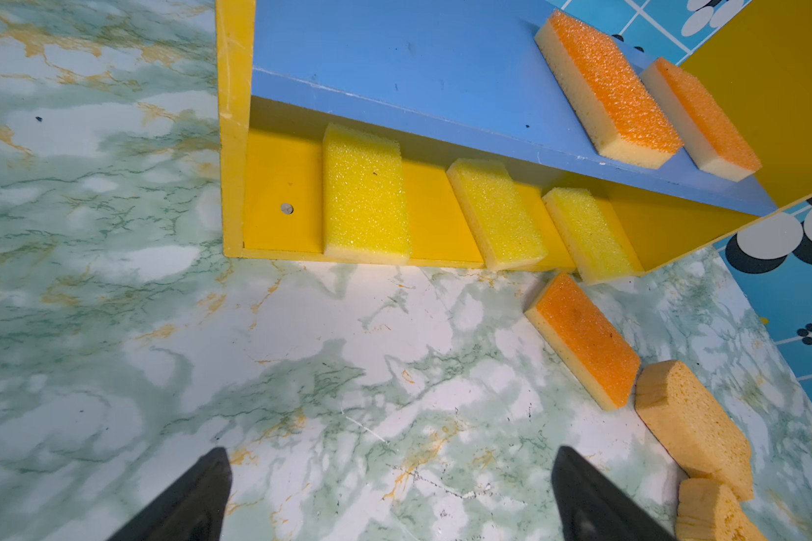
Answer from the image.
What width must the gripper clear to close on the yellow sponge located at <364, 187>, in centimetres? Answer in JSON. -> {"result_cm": 7.2}
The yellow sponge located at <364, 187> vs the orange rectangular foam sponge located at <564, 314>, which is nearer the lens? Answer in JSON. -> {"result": "yellow sponge"}
